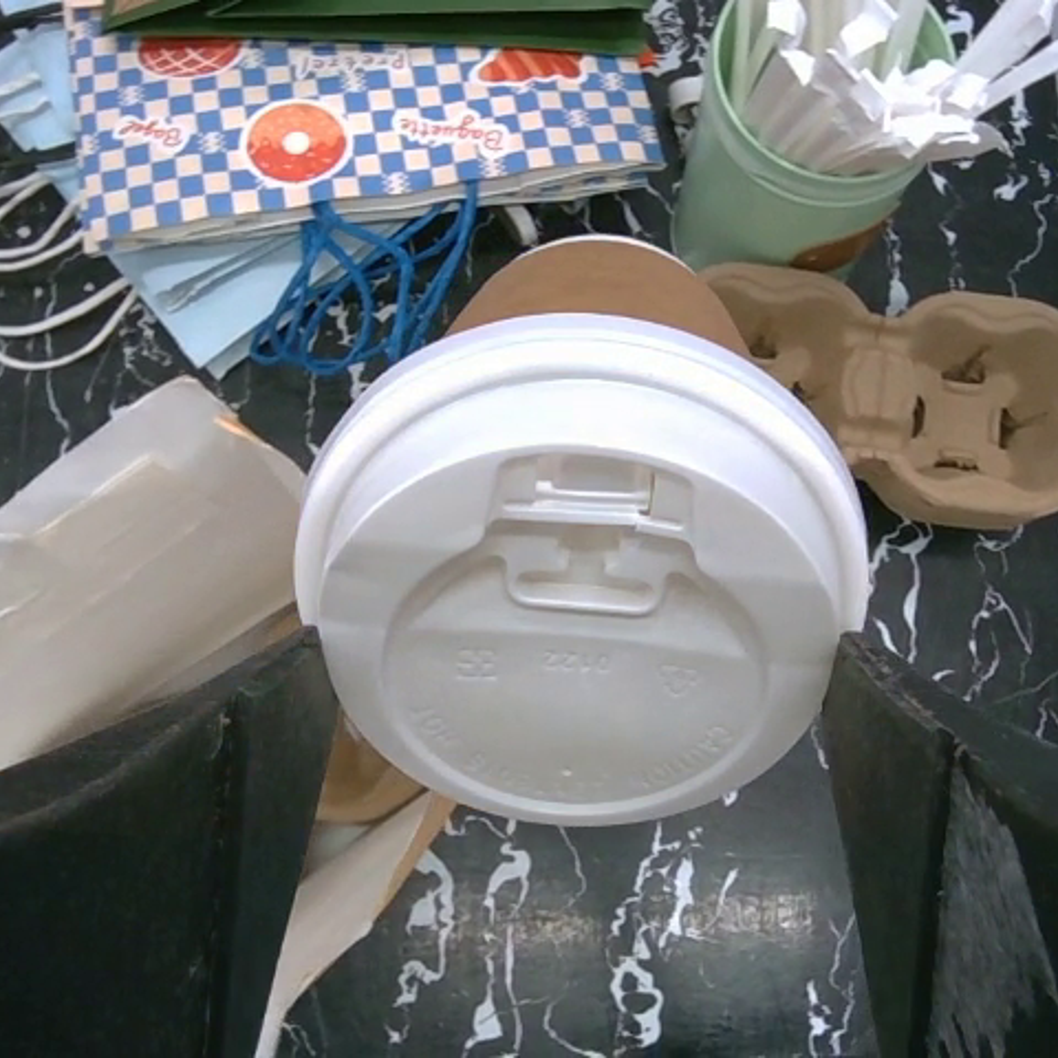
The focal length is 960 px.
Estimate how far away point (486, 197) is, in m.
0.473
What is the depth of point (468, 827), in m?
0.489
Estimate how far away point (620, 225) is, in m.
0.543
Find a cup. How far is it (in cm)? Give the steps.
Position in the image: (765, 210)
Edge pixels: (699, 117), (854, 260)
Size in the image = √((854 − 699)² + (260 − 117)²) = 211 px
Physical size ≈ 10.2 cm
Distance = focal length × physical size ÷ size in the image = 960 × 10.2 ÷ 211 = 46.4 cm
